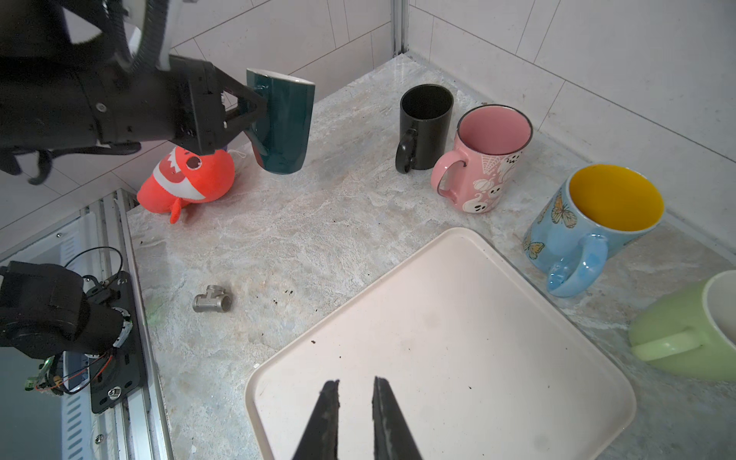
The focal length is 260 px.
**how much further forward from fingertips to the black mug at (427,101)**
41.9 cm

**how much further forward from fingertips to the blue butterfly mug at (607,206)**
22.2 cm

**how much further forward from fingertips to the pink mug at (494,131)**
32.0 cm

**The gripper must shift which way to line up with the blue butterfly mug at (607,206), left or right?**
right

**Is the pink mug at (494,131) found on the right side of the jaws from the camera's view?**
yes

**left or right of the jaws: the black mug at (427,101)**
right

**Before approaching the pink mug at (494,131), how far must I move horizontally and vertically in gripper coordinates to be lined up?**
right 19.7 cm, up 6.2 cm

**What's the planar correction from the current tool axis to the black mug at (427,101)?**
right 12.6 cm, up 9.9 cm

